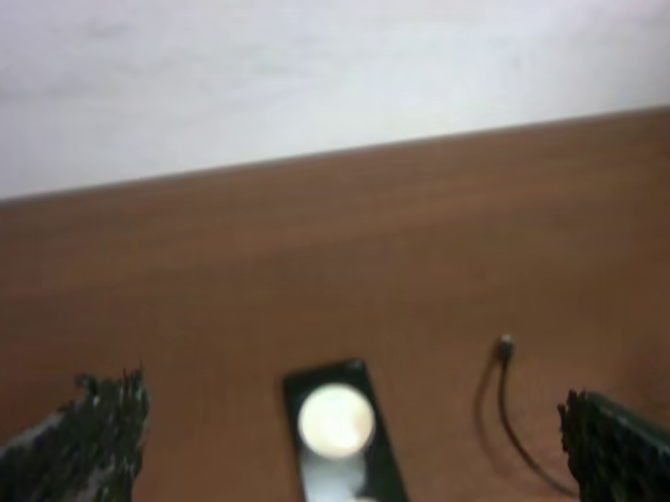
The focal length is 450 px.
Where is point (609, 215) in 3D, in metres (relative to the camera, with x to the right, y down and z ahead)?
(0.321, -0.042, 0.508)

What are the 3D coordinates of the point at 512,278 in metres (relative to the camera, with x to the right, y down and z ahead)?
(0.181, 0.027, 0.448)

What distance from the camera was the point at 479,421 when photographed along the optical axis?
351mm

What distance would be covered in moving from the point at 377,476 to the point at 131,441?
0.272 m

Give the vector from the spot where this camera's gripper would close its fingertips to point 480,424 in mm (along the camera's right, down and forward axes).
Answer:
(110, 103, 254)

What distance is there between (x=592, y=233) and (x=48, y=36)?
22.79 inches

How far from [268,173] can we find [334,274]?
180mm

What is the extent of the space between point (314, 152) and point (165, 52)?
0.664 feet

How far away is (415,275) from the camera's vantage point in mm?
453

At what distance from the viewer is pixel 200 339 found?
407mm

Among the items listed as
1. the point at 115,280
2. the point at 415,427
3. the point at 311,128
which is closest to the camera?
the point at 415,427

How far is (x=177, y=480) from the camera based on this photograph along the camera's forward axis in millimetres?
329

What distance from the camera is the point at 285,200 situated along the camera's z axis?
532mm

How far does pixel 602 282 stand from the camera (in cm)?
44.3

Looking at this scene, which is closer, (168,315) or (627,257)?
(168,315)

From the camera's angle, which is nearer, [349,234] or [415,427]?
[415,427]

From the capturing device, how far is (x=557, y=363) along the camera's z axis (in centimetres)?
38.3

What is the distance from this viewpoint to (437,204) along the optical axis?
20.65 inches

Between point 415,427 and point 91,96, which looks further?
point 91,96

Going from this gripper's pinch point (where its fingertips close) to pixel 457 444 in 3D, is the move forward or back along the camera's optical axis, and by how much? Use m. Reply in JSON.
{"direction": "forward", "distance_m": 0.245}

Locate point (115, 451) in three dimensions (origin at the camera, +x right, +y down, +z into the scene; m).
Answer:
(-0.041, 0.037, 0.086)

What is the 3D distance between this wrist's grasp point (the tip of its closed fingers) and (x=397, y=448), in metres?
0.274

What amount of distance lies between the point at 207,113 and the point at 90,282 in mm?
215

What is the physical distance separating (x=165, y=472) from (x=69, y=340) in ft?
0.513

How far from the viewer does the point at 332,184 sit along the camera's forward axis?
1.802 ft

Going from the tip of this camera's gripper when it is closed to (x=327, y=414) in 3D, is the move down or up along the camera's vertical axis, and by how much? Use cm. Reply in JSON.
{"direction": "down", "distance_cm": 9.4}

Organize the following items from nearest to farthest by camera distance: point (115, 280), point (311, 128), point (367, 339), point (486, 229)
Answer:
point (367, 339), point (115, 280), point (486, 229), point (311, 128)
